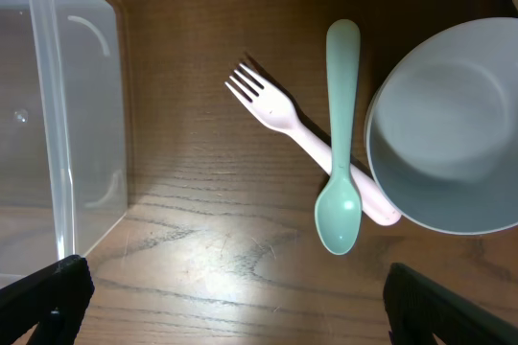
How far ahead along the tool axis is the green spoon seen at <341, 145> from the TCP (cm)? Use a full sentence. Counting only the direction the gripper points, the green spoon seen at <341, 145> is ahead of the jaw tips by 13.8 cm.
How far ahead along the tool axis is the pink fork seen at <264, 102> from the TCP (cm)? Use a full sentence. Counting only the direction the gripper points, the pink fork seen at <264, 102> is ahead of the jaw tips by 15.2 cm.
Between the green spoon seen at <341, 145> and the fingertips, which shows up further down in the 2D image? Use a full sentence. In the 2D image, the fingertips appear further down.
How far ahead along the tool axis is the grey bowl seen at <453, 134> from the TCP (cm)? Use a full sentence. Counting only the direction the gripper points, the grey bowl seen at <453, 134> is ahead of the jaw tips by 13.7 cm.
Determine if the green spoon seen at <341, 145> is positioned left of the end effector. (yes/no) no
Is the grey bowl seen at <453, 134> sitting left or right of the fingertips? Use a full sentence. Relative to the end effector, the grey bowl seen at <453, 134> falls on the right.
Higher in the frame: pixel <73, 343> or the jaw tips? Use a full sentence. In the frame, the jaw tips appear higher than pixel <73, 343>.
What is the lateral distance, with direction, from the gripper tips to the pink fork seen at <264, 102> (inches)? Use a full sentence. I need to move sideways to line up with the pink fork seen at <264, 102>, and the move is 0.8 in to the right.
